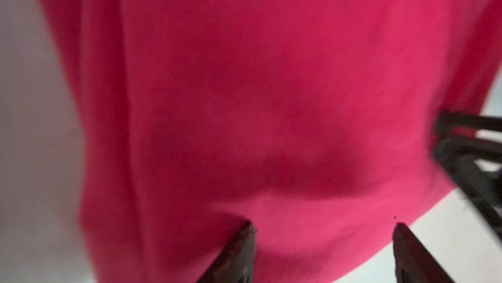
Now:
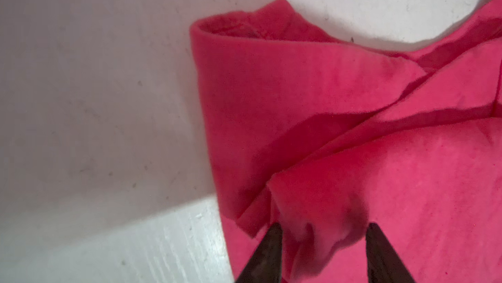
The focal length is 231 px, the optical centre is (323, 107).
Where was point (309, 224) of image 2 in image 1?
moved
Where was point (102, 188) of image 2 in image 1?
out of view
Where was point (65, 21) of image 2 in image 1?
out of view
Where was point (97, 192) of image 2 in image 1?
out of view
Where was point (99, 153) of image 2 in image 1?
out of view
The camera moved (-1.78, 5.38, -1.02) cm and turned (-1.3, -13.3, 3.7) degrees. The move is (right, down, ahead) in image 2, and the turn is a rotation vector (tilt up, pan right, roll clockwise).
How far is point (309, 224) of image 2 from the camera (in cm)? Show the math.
Match in image 1: it moved, so can't triangulate
Estimated depth ≈ 8.8 cm
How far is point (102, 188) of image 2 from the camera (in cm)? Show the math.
Match in image 1: out of view, so can't triangulate
Estimated depth ≈ 9.0 cm
